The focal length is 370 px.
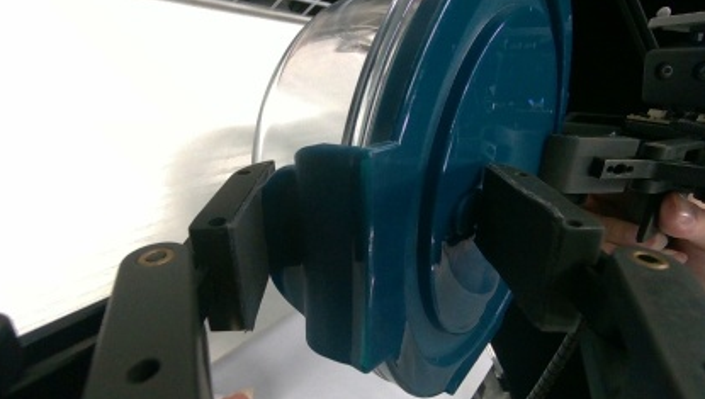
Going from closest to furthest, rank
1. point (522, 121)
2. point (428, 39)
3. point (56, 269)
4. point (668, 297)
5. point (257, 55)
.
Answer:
1. point (668, 297)
2. point (428, 39)
3. point (522, 121)
4. point (56, 269)
5. point (257, 55)

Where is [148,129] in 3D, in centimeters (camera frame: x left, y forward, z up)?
(18.2, 32.8, 6.2)

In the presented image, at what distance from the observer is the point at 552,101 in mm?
163

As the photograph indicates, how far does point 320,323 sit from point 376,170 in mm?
41

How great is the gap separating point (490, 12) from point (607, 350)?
0.086 meters

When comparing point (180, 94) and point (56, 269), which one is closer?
point (56, 269)

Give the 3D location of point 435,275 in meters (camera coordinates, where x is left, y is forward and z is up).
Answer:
(-0.023, 0.102, -0.021)

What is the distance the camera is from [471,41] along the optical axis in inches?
3.80

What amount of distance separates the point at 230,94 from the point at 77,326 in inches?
14.68

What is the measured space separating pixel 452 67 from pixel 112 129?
313 millimetres

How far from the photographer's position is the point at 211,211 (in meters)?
0.080

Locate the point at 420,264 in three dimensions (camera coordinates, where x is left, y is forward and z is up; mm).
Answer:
(-18, 96, -17)

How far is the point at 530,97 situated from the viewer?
139 mm

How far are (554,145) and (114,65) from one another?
0.356 m

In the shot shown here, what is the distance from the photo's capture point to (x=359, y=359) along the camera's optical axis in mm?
87

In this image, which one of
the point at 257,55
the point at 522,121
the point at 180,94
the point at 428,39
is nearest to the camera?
the point at 428,39

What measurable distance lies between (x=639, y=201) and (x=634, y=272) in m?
0.169

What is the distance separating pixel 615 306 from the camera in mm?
63

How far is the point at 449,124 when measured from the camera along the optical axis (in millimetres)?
91

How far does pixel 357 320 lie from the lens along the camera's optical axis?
0.279 feet

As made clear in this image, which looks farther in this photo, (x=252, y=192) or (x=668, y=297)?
(x=252, y=192)

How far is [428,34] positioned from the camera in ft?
0.271
